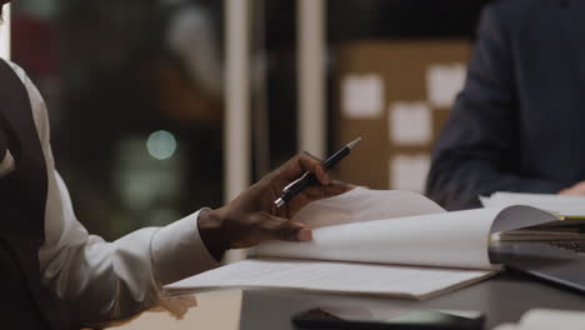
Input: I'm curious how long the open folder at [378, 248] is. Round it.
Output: 0.4 m
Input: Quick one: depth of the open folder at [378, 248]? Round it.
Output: 1.2 m
